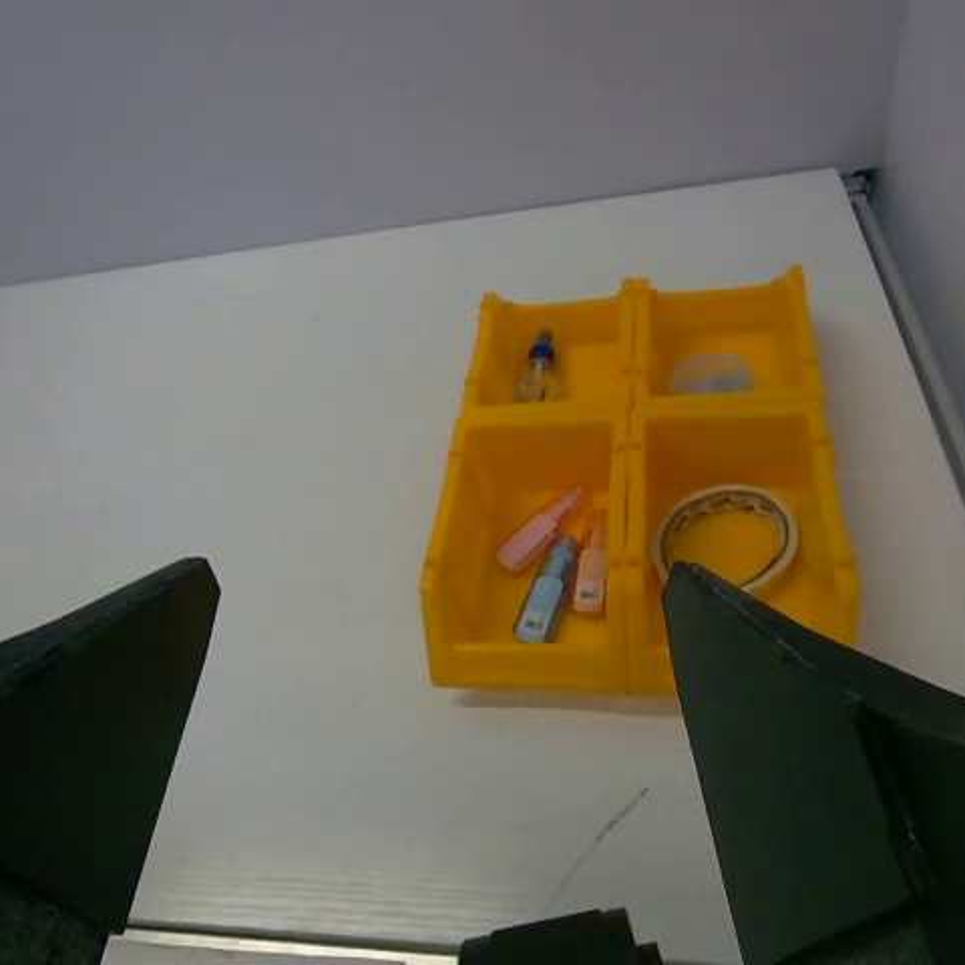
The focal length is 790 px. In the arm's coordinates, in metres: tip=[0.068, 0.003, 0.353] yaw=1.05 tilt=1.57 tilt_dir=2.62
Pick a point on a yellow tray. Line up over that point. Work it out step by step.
Yellow tray: pixel (529, 664)
Where the gripper would land: (612, 934)
Offset right in the image ≈ -0.030 m
Offset up in the image ≈ 0.137 m
Image right, in the arm's axes = (cos(yaw), sin(yaw)) = (cos(1.05), sin(1.05)) = (0.498, 0.867)
Image up, in the arm's axes = (-sin(yaw), cos(yaw)) = (-0.867, 0.498)
Move = offset right × image right + offset up × image up = -0.030 × (0.498, 0.867) + 0.137 × (-0.867, 0.498) = (-0.134, 0.042) m
Goal = tip + move = (0.068, 0.003) + (-0.134, 0.042) = (-0.066, 0.045) m
Length of the move = √((-0.134)² + 0.042²) = 0.140 m
Lined up before moving (within 0.02 m)? 0.140 ≥ 0.02, so no
